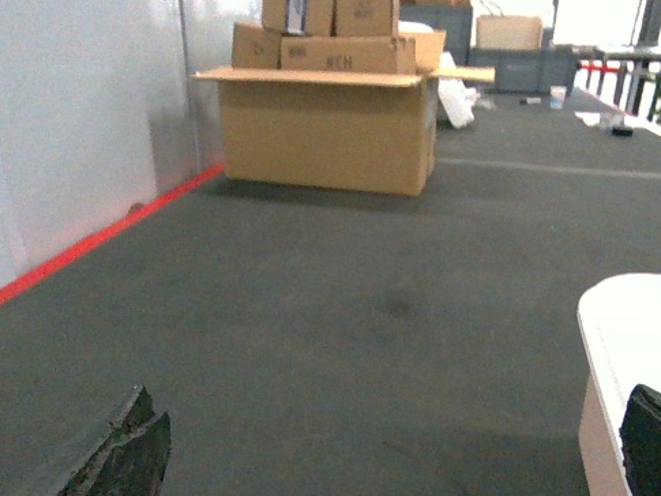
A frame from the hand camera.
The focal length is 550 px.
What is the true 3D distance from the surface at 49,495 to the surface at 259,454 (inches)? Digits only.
17.2
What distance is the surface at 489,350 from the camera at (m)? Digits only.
0.633
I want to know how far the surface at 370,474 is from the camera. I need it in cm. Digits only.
45.3
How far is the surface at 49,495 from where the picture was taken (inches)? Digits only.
2.7
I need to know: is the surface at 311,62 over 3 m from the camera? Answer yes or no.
No.
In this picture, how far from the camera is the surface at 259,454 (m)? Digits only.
0.478
